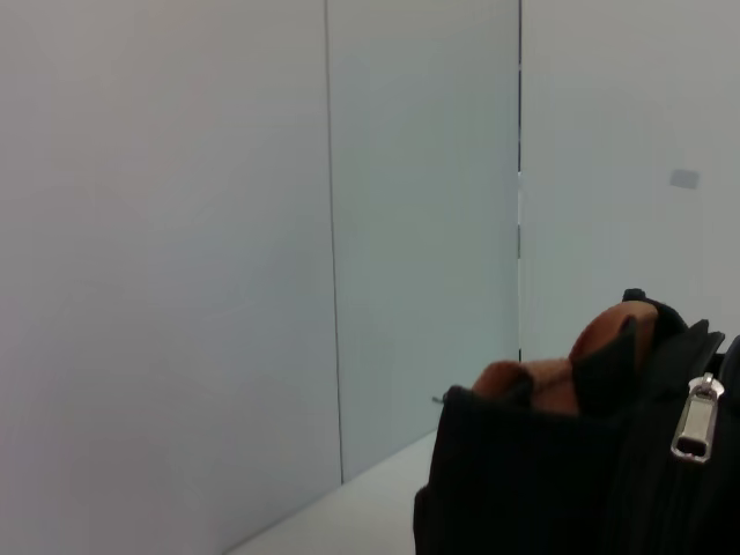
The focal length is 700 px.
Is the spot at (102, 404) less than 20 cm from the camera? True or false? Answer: false
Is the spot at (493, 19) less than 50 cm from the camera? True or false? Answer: false
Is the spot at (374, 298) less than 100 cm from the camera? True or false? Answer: true
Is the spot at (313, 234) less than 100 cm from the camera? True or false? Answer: true
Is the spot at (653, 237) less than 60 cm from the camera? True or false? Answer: false
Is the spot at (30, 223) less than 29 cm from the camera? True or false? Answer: false
